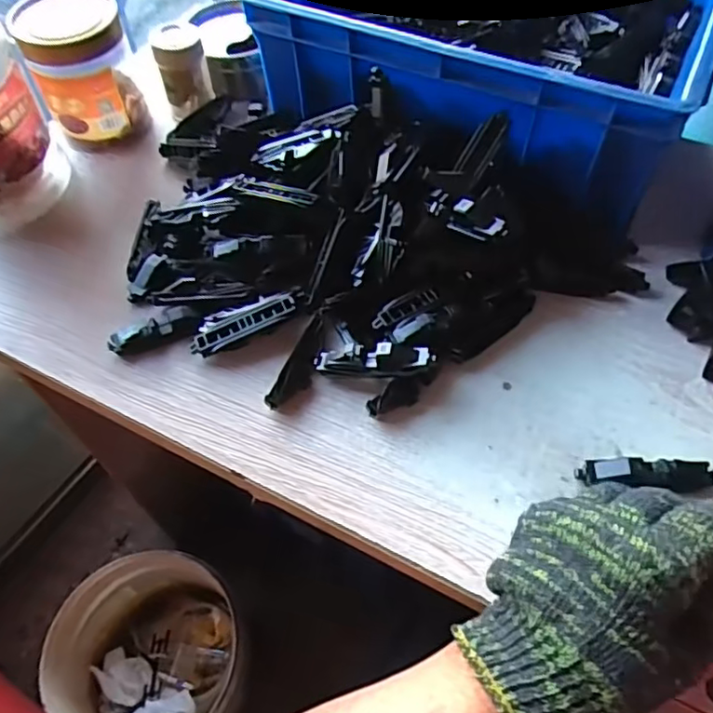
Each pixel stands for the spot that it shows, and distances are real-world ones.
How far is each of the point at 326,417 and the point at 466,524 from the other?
0.115m

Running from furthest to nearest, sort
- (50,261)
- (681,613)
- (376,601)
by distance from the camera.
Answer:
(376,601) → (50,261) → (681,613)

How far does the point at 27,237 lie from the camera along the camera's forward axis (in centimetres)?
52.6

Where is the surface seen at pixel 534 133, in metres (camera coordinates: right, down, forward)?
(0.129, -0.161, 0.437)

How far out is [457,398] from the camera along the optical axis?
41.1 centimetres

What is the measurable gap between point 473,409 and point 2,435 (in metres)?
1.201

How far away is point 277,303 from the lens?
43.4 centimetres

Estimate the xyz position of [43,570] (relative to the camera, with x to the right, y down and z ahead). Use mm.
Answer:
(-547, 373, 1043)

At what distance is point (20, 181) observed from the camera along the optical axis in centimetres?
50.5

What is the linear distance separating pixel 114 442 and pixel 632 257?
0.740m

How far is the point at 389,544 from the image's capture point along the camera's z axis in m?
0.361

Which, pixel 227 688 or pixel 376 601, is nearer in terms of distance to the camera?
pixel 227 688

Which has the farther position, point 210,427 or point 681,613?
point 210,427

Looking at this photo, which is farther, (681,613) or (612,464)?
(612,464)

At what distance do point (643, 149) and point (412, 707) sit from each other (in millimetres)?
373

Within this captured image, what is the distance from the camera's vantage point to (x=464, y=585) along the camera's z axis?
344mm

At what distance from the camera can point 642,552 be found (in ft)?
0.872

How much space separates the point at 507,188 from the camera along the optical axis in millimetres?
418

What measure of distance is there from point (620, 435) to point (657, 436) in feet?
0.076

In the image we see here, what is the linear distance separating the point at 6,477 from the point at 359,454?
1.175 m

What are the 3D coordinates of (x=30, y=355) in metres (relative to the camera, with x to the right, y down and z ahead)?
(-0.239, -0.001, 0.440)

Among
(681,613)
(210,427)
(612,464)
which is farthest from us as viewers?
(210,427)

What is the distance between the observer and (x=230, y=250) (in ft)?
1.492
